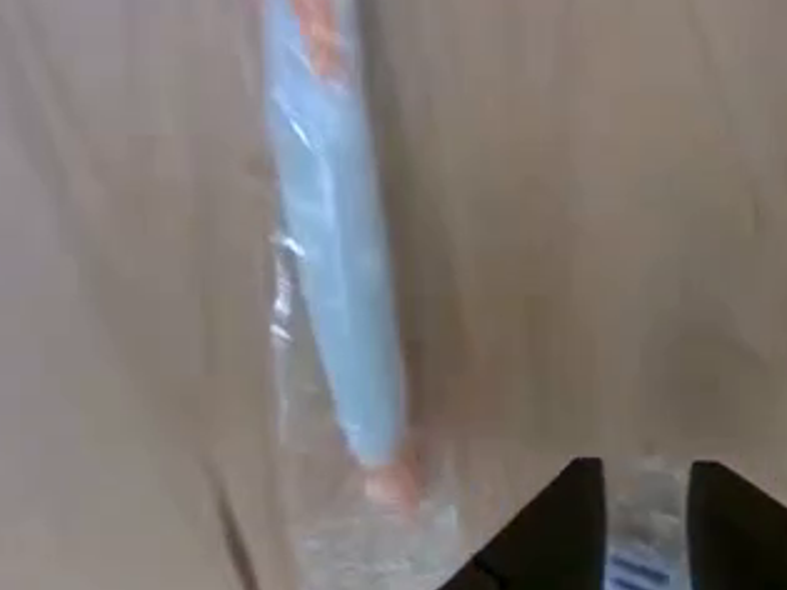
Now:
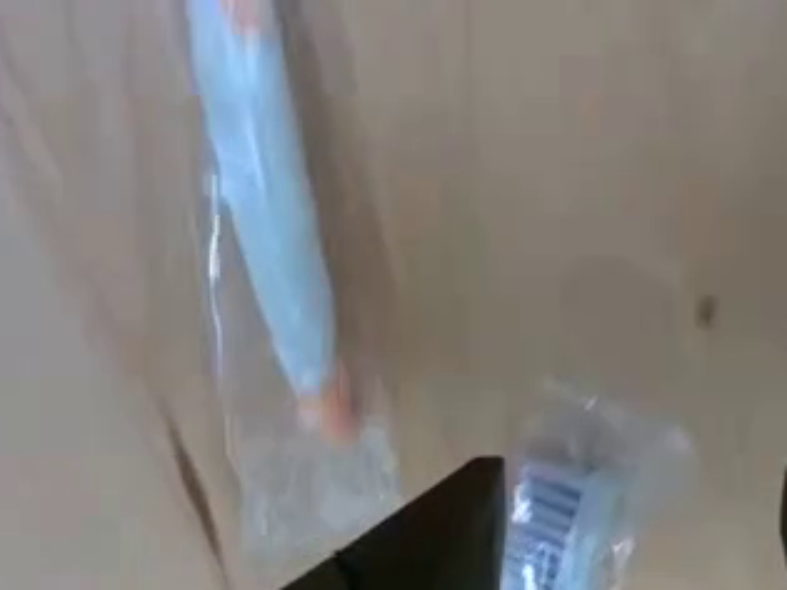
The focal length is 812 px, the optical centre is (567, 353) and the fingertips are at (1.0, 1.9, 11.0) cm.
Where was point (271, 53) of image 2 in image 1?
[355, 104]
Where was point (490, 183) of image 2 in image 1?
[579, 240]
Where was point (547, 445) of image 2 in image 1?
[631, 522]
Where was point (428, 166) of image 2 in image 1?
[509, 214]
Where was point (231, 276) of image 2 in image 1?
[297, 340]
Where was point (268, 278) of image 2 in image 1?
[337, 344]
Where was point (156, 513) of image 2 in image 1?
[202, 586]
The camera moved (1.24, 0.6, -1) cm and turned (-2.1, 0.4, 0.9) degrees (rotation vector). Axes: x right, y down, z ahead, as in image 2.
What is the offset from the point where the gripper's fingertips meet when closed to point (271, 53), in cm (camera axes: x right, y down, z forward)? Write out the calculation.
Same point in image 1: (355, 104)
Lens distortion: small
Without the rotation = (355, 104) rotated by (2.1, -0.4, -0.9) degrees = (342, 74)
Disparity in x = 342 - 271 = 71 px
Pixels from centre = 342 - 567 = -225 px
Depth = (focal length · move right - pixels from centre · move ahead) / disparity = (812 · 1.24 - (-225) · (-1)) / 71 = (1006.88 - 225) / 71 = 781.88 / 71 = 11.0 cm
Right of the camera = (x - centre x) · depth / focal length = (271 - 567) · 11.0 / 812 = -4.0 cm
Down from the camera = (y - centre y) · depth / focal length = (53 - 353) · 11.0 / 812 = -4.1 cm
From the fingertips = (right, down, depth) - fingertips = (-4.0, -4.1, 11.0) - (1.0, 1.9, 11.0) = (-5.0, -6.0, 0.0) cm
Between the fingers? no
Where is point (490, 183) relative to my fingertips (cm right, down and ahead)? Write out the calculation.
Same point in image 1: (579, 240)
Lens distortion: small
Without the rotation = (579, 240) rotated by (2.1, -0.4, -0.9) degrees = (571, 209)
Disparity in x = 571 - 490 = 81 px
Pixels from centre = 571 - 567 = 4 px
Depth = (focal length · move right - pixels from centre · move ahead) / disparity = (812 · 1.24 - 4 · (-1)) / 81 = (1006.88 - (-4)) / 81 = 1010.88 / 81 = 12.5 cm
Right of the camera = (x - centre x) · depth / focal length = (490 - 567) · 12.5 / 812 = -1.2 cm
Down from the camera = (y - centre y) · depth / focal length = (183 - 353) · 12.5 / 812 = -2.6 cm
From the fingertips = (right, down, depth) - fingertips = (-1.2, -2.6, 12.5) - (1.0, 1.9, 11.0) = (-2.2, -4.5, 1.5) cm
Between the fingers? no
